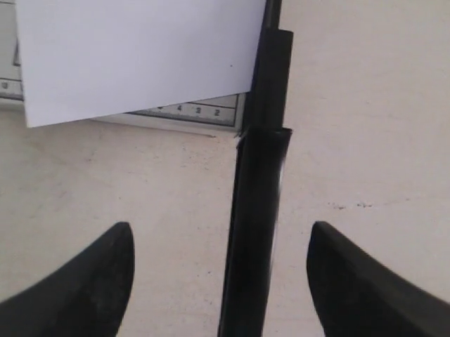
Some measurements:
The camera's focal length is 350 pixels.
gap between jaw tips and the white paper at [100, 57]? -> 0.125 m
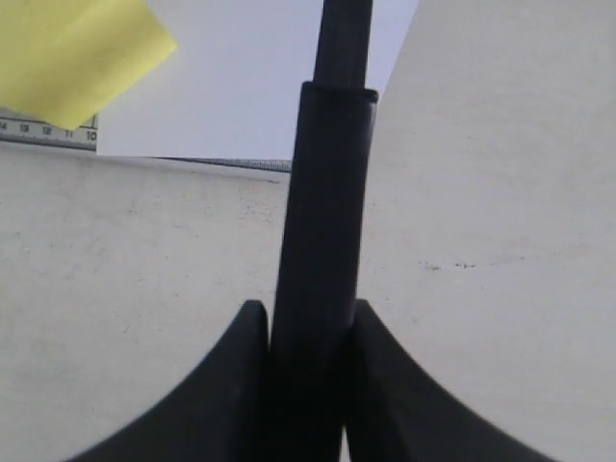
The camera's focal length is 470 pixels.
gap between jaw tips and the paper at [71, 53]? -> 0.132 m
